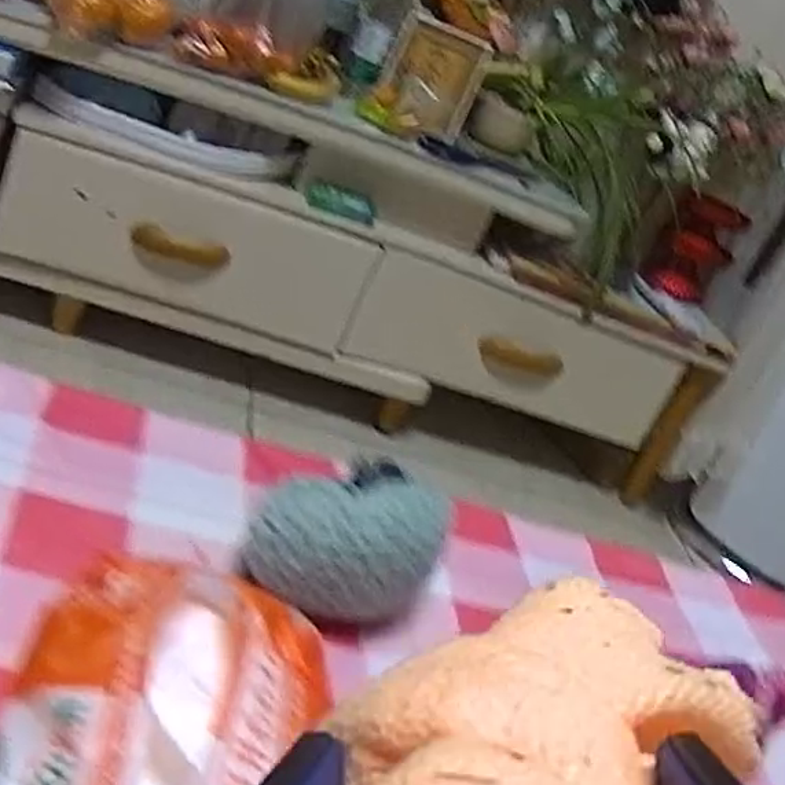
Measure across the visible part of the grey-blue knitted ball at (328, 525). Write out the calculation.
Physical size ≈ 7.7 cm
Edges: (270, 489), (425, 587)
Apparent size = √((425 − 270)² + (587 − 489)²) = 183 px
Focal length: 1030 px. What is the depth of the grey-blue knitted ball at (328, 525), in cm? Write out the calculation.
Depth = focal length × physical size / apparent size = 1030 × 7.7 / 183 = 43.3 cm
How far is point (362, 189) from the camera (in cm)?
134.5
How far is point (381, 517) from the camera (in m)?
0.42
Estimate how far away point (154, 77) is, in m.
1.14
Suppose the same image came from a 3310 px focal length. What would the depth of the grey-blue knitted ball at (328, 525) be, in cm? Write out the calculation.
Depth = focal length × physical size / apparent size = 3310 × 7.7 / 183 = 139.3 cm
